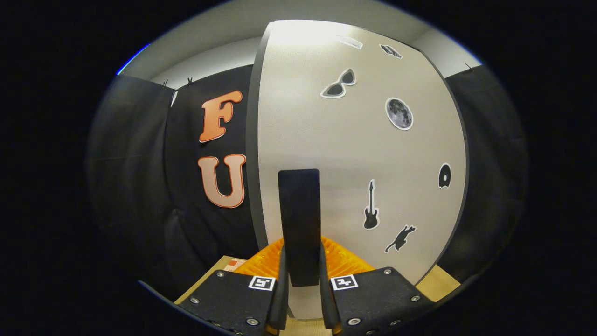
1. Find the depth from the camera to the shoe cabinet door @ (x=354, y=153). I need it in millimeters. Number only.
151
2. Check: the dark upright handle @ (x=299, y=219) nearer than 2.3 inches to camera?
No.
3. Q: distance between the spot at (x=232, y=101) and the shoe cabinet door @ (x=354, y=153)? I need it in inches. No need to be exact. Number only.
38
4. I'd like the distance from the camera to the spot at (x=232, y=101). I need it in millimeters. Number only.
797
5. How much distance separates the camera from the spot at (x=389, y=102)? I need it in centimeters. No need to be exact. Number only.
15
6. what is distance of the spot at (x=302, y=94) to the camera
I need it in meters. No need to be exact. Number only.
0.14
